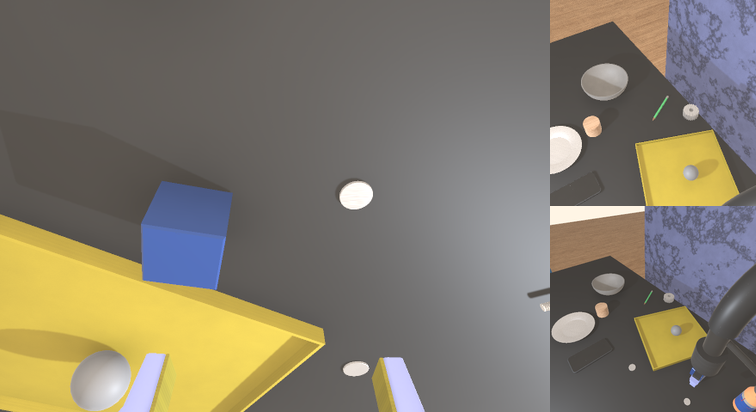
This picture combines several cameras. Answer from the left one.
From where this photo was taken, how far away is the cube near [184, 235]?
15.6 cm.
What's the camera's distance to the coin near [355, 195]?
19.0 cm.
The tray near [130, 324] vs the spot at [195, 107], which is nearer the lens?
The spot at [195, 107].
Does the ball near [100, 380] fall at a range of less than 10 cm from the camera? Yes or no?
No.
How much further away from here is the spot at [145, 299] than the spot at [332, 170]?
5.8 cm.
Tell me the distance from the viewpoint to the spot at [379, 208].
19.9 cm.
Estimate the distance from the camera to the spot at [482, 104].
16.1 cm.
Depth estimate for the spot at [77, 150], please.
17.3 cm.
